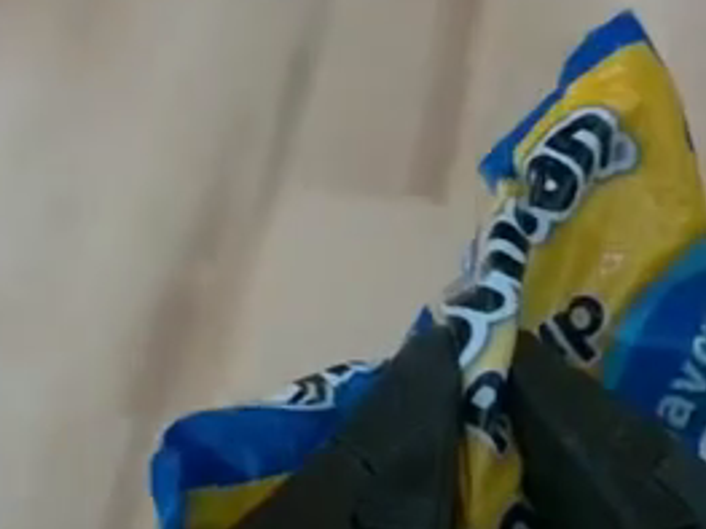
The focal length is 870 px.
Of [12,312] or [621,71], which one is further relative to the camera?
[12,312]

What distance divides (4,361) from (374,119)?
0.108 meters

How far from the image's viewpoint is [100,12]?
255 millimetres

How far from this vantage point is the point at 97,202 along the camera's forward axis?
22.7 centimetres

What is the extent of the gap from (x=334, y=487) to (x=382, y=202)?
5.87 inches

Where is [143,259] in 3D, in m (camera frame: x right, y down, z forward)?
(-0.051, -0.002, 0.218)

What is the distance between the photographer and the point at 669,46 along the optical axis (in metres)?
0.216

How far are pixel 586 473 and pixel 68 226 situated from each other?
184mm

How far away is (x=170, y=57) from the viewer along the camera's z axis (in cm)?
24.3

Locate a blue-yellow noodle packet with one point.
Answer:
(608, 369)

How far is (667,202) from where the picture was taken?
112mm

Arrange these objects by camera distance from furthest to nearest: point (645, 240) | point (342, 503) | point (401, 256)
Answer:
point (401, 256)
point (645, 240)
point (342, 503)

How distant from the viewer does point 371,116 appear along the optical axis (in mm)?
223

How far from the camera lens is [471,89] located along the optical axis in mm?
221

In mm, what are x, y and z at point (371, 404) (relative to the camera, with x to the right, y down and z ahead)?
(2, 13, 84)

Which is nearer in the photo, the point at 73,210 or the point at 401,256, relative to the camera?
the point at 401,256

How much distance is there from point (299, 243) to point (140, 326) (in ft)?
0.139

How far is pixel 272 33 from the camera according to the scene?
24.1cm
